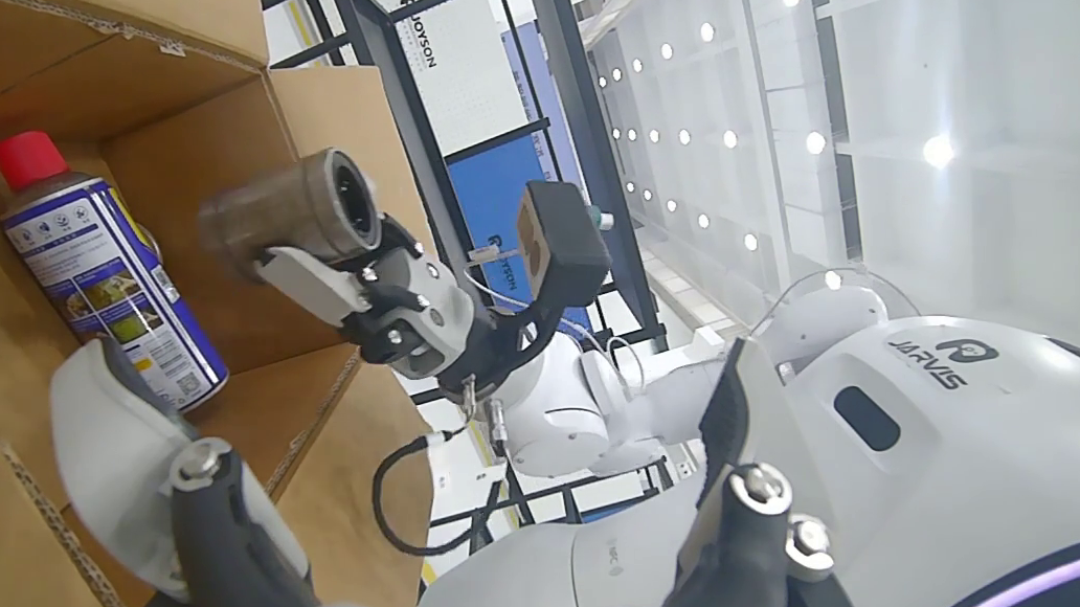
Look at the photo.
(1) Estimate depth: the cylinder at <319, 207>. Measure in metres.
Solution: approx. 0.237 m
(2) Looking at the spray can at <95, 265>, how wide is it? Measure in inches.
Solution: approx. 2.7 in
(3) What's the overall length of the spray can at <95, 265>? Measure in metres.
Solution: approx. 0.192 m
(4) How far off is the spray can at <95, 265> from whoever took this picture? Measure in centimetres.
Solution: approx. 28.9 cm
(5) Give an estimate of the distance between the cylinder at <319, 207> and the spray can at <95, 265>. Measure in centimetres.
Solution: approx. 16.3 cm
